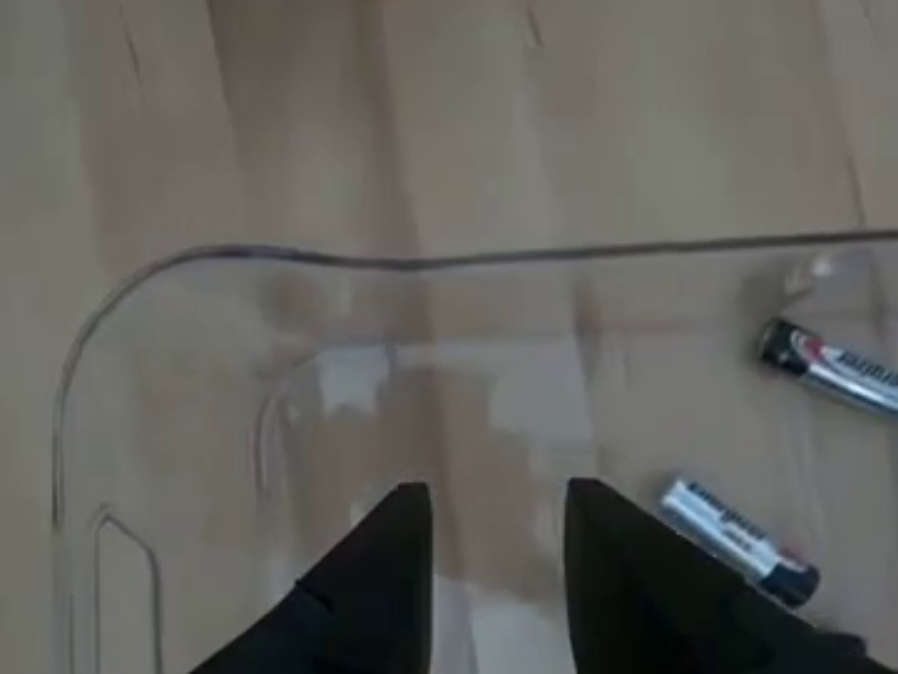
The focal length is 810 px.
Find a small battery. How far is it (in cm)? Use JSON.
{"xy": [700, 516], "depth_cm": 22.1}
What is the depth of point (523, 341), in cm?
23.9
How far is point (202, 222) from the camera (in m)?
0.24
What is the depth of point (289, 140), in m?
0.24
